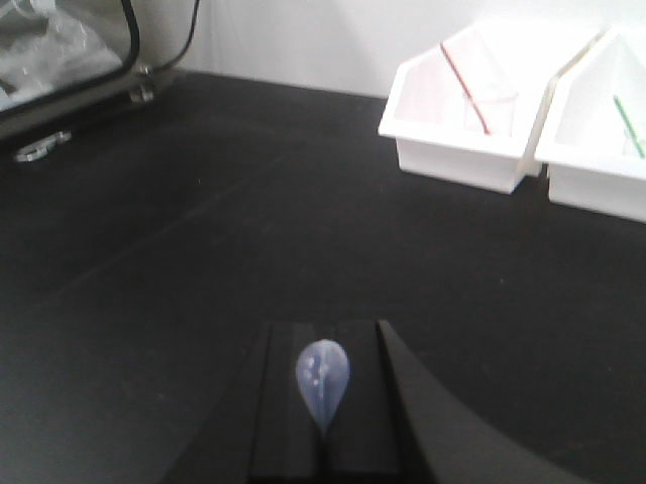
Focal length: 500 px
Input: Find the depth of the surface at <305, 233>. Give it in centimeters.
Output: Roughly 48.2 cm
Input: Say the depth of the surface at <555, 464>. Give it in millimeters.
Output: Roughly 270 mm
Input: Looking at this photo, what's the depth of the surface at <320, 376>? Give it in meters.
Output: Roughly 0.093 m
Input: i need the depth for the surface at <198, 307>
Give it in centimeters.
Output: Roughly 40.7 cm
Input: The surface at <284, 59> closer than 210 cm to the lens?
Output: Yep
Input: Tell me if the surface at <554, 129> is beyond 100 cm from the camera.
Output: Nope
